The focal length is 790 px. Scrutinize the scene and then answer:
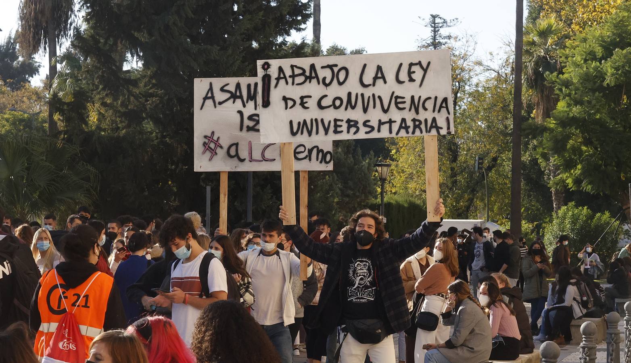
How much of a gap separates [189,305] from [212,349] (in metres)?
2.32

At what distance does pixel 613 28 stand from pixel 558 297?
1904cm

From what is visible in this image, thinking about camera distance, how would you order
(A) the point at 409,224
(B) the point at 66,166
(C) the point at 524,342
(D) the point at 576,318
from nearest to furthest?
(C) the point at 524,342 → (D) the point at 576,318 → (B) the point at 66,166 → (A) the point at 409,224

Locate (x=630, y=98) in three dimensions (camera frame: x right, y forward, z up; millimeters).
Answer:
(11289, 28297, 2972)

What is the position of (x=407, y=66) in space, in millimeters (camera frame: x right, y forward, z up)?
(848, 7262, 1056)

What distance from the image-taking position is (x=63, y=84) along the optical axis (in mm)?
25297

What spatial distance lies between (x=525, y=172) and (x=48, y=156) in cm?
3237

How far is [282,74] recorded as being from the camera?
755 centimetres

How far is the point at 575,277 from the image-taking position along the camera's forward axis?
12.5 m

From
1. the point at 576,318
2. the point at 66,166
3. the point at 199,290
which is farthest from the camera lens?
the point at 66,166

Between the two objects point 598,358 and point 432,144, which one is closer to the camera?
point 432,144

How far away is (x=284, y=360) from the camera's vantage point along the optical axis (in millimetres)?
7301

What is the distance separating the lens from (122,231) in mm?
11523

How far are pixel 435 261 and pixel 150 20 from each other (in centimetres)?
1633

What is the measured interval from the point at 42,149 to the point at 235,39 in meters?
6.49

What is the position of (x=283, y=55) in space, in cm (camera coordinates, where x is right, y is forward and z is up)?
(-97, 2428, 389)

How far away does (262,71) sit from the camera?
754cm

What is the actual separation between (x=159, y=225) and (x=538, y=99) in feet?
77.6

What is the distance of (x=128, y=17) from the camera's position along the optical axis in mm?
23094

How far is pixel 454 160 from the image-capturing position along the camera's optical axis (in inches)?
1750

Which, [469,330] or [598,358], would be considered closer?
[469,330]

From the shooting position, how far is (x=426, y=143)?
22.2 ft

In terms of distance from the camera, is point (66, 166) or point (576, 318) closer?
point (576, 318)
